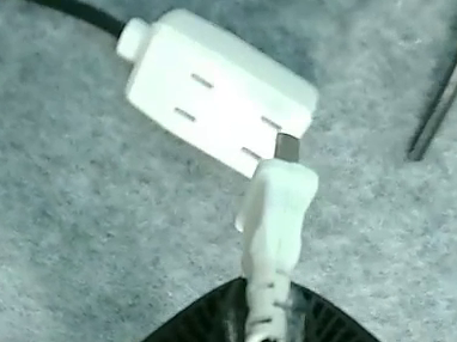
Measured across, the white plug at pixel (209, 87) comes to 1.3 inches.
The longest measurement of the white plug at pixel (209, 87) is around 2.1 inches.
